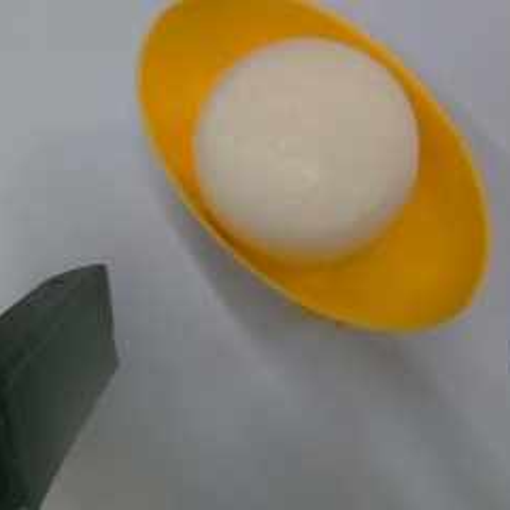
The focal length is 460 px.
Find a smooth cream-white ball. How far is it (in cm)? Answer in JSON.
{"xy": [304, 143], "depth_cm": 13.3}
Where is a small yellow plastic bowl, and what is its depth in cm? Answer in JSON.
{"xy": [400, 287], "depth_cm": 14.6}
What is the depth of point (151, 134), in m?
0.137
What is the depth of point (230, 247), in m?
0.144
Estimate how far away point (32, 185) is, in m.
0.199
